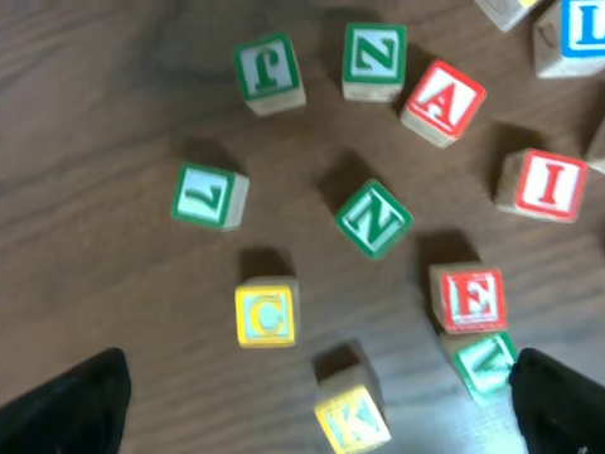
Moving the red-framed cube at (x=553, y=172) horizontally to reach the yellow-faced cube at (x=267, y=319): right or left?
left
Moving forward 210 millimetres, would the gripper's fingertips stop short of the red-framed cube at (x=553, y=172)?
No
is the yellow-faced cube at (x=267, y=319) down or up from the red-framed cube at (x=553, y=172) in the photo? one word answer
down
